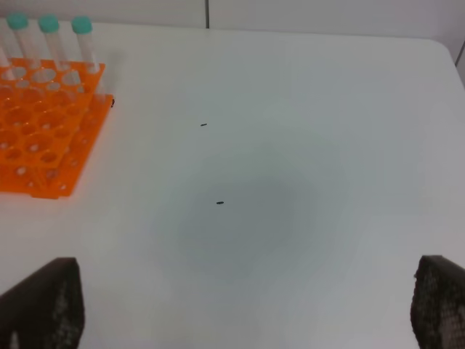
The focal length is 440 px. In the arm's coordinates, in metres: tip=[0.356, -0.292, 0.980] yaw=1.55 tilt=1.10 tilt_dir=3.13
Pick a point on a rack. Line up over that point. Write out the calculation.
Rack: at (43, 139)
Going straight down, the gripper lands: below the picture
Error right in the picture: about -0.200 m
Error up in the picture: about 0.273 m
Picture right, in the arm's axes = (cos(yaw), sin(yaw)) = (cos(1.55), sin(1.55)) = (0.021, 1.000)
Picture up, in the arm's axes = (-sin(yaw), cos(yaw)) = (-1.000, 0.021)
Move = error right * picture right + error up * picture up = -0.200 * (0.021, 1.000) + 0.273 * (-1.000, 0.021) = (-0.277, -0.194) m
Goal = tip + move = (0.356, -0.292) + (-0.277, -0.194) = (0.079, -0.486) m
Distance to move = sqrt((-0.277)^2 + (-0.194)^2) = 0.338 m
Lined up before the move (within 0.02 m)? 0.338 >= 0.02, so no
